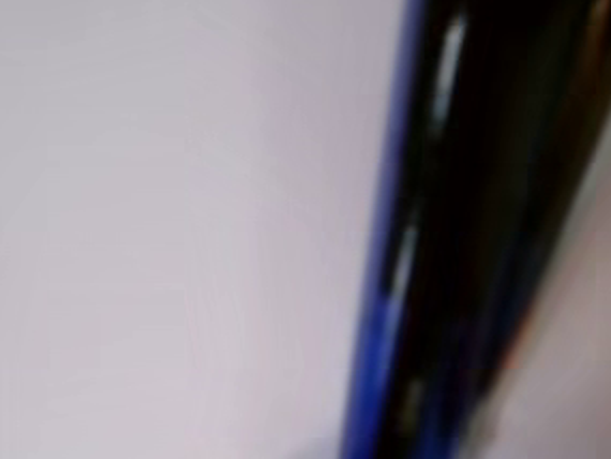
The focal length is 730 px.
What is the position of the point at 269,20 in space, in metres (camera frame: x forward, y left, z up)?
(0.054, 0.002, 0.014)

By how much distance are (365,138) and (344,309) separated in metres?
0.01

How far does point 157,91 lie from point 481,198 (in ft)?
0.08

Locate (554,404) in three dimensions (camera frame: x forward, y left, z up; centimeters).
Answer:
(6.4, -2.3, -1.6)

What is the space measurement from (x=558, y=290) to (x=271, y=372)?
0.03 m

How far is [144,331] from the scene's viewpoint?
6.6cm

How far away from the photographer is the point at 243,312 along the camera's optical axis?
6.4cm

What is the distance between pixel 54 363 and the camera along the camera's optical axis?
0.07 metres

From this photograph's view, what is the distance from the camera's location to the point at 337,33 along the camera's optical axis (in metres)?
0.05

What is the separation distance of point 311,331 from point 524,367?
0.02 meters

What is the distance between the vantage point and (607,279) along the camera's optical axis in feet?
0.19

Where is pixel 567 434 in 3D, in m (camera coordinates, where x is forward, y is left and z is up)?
(0.065, -0.024, -0.019)

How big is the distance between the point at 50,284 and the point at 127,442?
0.060 feet

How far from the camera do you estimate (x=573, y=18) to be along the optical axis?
0.05m

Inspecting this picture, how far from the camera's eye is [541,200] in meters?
0.05

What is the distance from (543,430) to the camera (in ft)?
0.21

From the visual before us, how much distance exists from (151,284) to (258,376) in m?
0.01

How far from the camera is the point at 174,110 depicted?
0.187 feet
